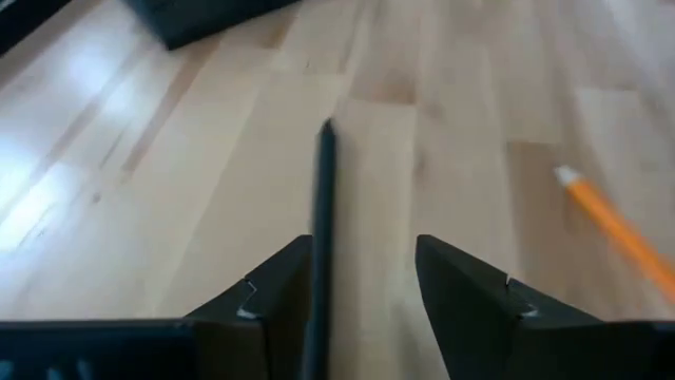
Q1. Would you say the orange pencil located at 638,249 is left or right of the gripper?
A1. Right.

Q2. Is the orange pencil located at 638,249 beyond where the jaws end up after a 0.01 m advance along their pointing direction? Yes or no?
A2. Yes.

